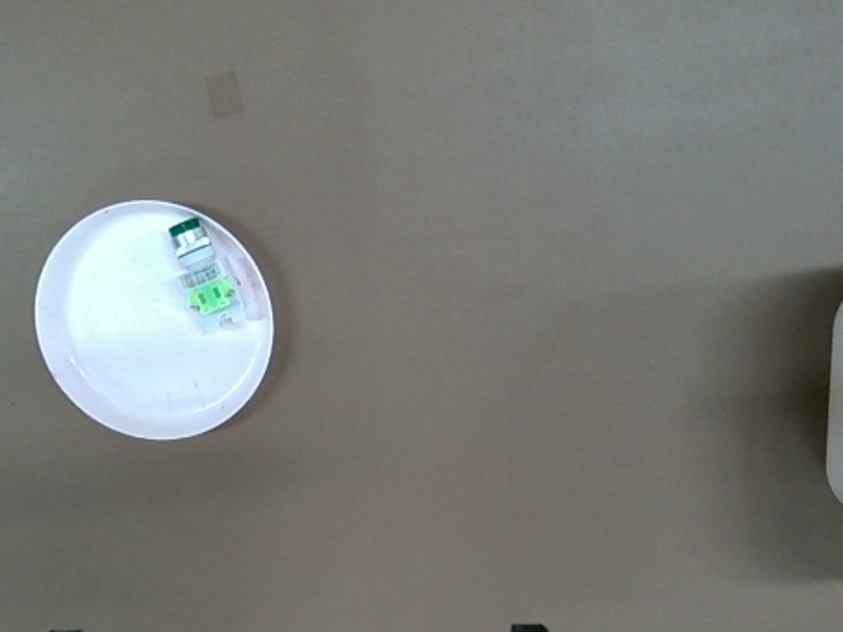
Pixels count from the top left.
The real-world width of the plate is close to 183 millimeters.
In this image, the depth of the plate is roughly 572 millimeters.
